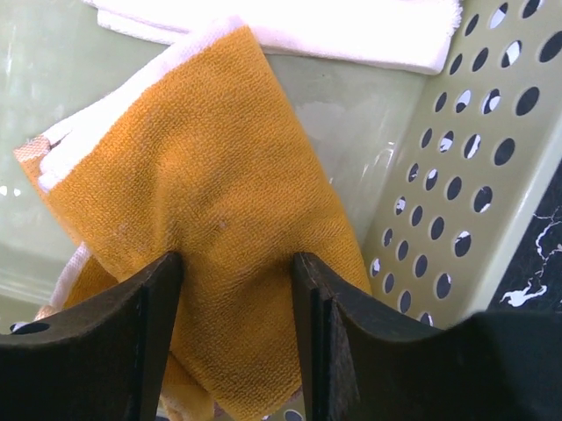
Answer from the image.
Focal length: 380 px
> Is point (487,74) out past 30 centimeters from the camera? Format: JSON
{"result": false}
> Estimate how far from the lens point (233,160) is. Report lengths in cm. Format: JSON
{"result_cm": 13.6}
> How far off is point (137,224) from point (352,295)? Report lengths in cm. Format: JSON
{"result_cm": 8.1}
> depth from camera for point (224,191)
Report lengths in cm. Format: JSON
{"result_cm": 13.6}
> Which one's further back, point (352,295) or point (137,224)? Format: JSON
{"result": "point (137,224)"}
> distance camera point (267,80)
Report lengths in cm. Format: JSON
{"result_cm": 14.1}
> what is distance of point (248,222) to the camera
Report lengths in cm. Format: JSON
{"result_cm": 13.6}
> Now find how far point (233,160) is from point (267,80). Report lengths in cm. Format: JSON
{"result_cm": 3.3}
